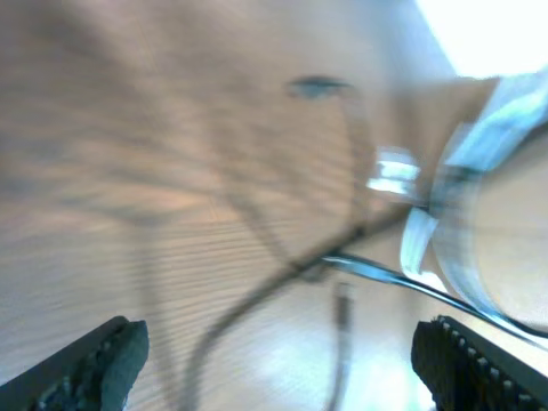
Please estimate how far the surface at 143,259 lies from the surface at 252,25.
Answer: That's roughly 6.7 in.
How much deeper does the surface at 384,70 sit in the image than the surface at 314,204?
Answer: 6.3 in more distance.
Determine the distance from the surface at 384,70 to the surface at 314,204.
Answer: Approximately 10.3 in.
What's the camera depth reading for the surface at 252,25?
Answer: About 9.8 in from the camera.
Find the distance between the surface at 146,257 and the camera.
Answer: Estimated at 7.1 in.
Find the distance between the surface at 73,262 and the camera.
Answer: About 6.0 in from the camera.
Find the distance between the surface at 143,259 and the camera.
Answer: Roughly 7.0 in from the viewpoint.
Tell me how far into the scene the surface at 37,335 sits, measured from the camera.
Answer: Depth: 5.5 in.
